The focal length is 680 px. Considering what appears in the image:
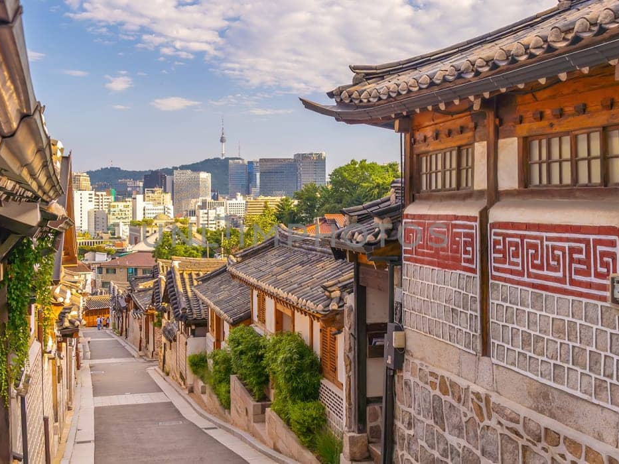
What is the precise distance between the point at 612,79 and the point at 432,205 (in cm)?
331

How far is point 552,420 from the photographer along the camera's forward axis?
6528mm

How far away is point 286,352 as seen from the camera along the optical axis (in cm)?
1509

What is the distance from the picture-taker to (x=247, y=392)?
18.5 m

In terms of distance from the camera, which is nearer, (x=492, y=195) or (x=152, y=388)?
(x=492, y=195)

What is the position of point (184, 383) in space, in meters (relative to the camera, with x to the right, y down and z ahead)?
(-5.31, 6.42, 28.66)

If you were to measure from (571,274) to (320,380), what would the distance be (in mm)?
9204

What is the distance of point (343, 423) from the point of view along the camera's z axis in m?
12.9

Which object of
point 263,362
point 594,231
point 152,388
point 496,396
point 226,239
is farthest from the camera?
point 226,239

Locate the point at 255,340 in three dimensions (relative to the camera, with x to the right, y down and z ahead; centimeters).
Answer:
(-149, 297, 1855)

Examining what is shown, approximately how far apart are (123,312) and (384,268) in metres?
52.0

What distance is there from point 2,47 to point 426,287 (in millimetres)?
7398

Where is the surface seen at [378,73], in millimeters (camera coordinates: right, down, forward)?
(1018, -2338, 10076)

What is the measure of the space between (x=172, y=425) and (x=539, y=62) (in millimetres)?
18160

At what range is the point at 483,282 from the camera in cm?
769

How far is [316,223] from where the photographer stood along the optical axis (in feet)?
116

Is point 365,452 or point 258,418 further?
point 258,418

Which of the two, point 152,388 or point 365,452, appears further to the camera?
point 152,388

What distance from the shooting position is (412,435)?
9.28 m

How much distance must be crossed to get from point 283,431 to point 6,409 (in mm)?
7697

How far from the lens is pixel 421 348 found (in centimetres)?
908

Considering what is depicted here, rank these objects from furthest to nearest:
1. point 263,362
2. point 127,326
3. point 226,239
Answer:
point 226,239 > point 127,326 > point 263,362

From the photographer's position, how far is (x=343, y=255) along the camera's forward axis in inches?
458
